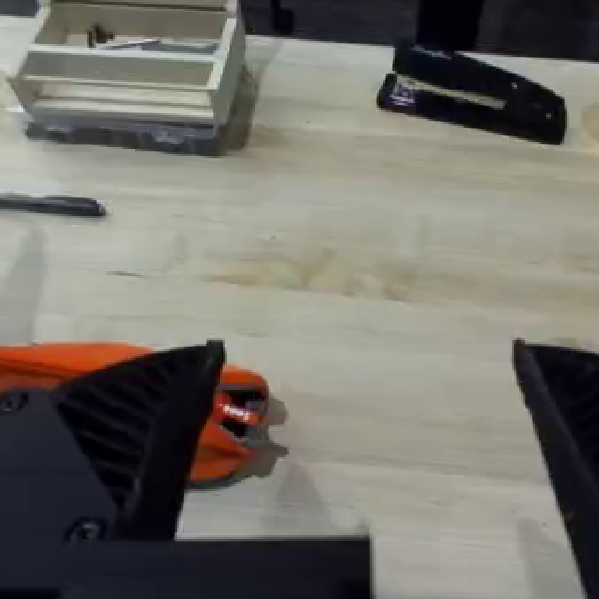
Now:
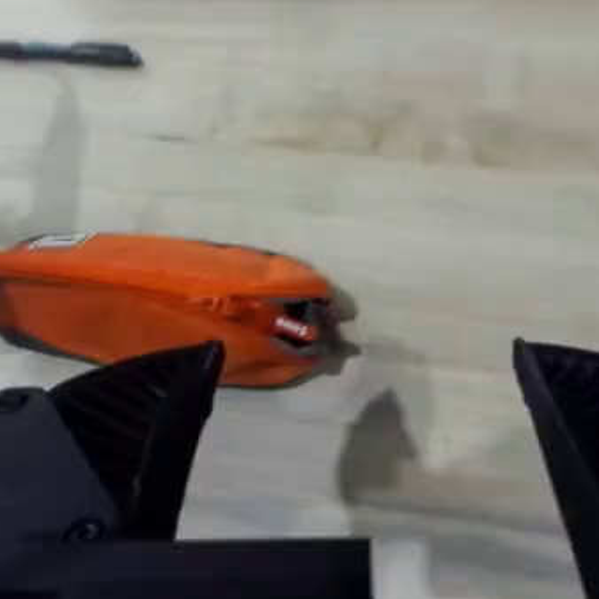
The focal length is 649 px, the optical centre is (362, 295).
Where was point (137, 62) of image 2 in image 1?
[102, 213]
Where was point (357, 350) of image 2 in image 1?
[285, 450]
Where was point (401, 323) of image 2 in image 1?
[326, 426]
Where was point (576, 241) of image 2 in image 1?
[470, 358]
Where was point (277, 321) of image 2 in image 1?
[223, 408]
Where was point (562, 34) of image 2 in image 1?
[451, 205]
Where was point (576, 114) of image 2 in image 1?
[465, 262]
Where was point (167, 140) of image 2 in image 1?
[123, 275]
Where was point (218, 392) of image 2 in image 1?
hidden
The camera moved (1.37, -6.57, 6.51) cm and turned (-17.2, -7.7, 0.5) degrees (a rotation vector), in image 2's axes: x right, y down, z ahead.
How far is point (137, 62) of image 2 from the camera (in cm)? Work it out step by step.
Same point in image 1: (102, 213)
Lens distortion: small
With the camera's turn undone = (102, 213) rotated by (17.2, 7.7, -0.5) degrees = (180, 11)
Parallax in y = 11 − 62 = -51 px
Pixels from centre = 11 − 295 = -284 px
Depth = (focal length × move down − pixels from centre × move ahead) / parallax = (649 × (-6.57) − (-284) × 6.51) / (-51) = (-4263.93 − (-1848.84)) / (-51) = -2415.09 / (-51) = 47.4 cm
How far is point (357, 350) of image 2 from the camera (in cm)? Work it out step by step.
Same point in image 1: (285, 450)
Lens distortion: small
With the camera's turn undone = (285, 450) rotated by (17.2, 7.7, -0.5) degrees = (375, 252)
Parallax in y = 252 − 350 = -98 px
Pixels from centre = 252 − 295 = -43 px
Depth = (focal length × move down − pixels from centre × move ahead) / parallax = (649 × (-6.57) − (-43) × 6.51) / (-98) = (-4263.93 − (-279.93)) / (-98) = -3984 / (-98) = 40.7 cm
